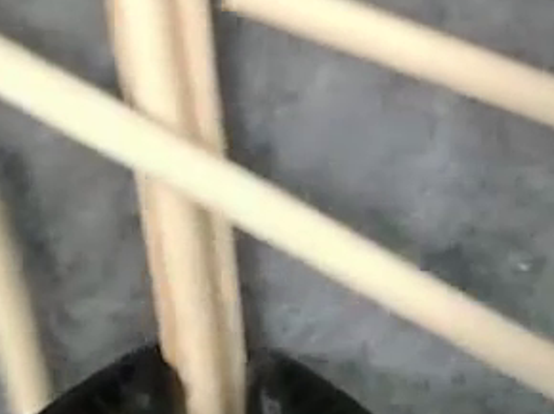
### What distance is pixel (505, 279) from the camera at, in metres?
Around 0.14 metres.

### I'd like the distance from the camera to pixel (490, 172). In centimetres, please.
Around 13 centimetres.

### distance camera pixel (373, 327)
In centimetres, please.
Around 14 centimetres.

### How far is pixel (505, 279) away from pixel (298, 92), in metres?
Around 0.04 metres.

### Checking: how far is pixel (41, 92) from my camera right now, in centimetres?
Around 10 centimetres.

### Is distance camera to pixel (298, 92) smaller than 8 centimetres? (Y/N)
N.

